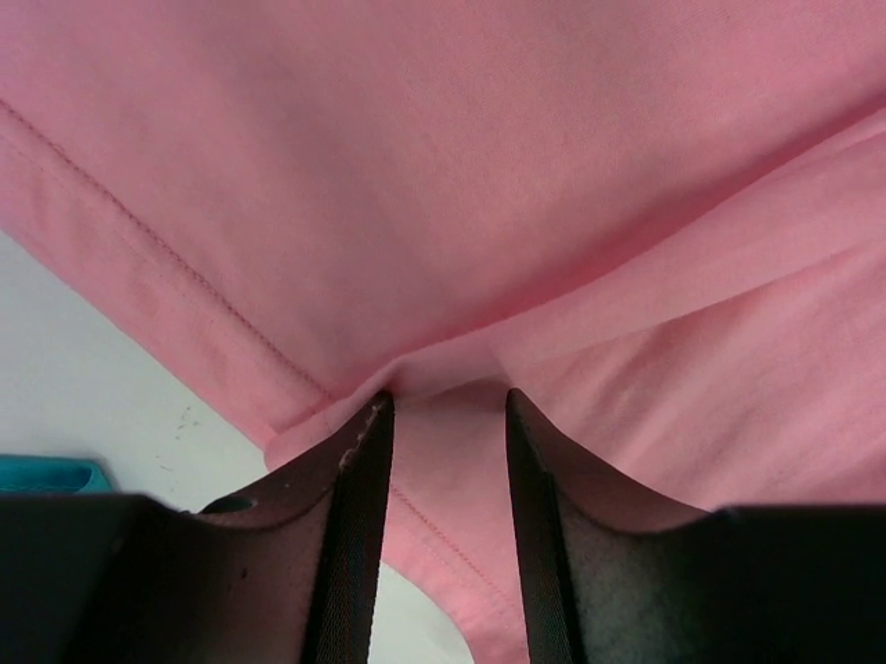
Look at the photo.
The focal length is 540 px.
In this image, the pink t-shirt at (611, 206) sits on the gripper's right.
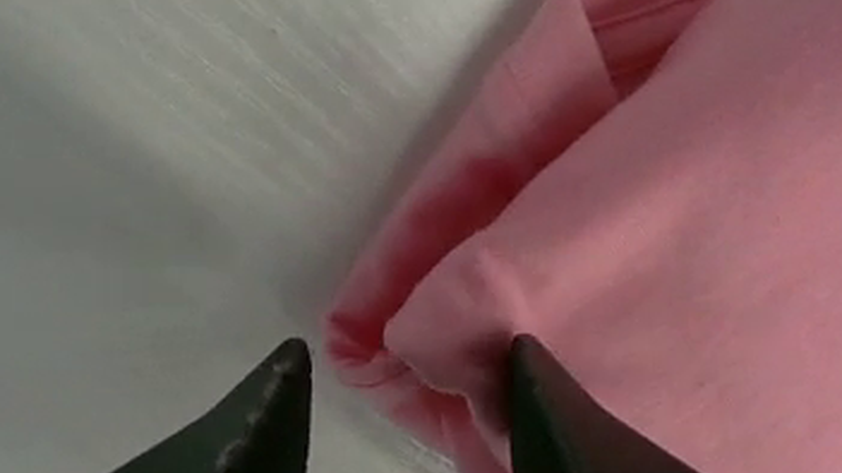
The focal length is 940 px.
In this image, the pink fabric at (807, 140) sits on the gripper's right.
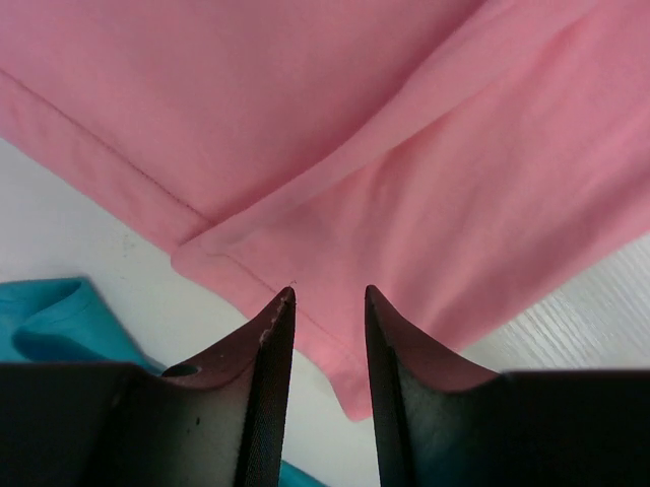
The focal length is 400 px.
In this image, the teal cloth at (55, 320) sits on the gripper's left.
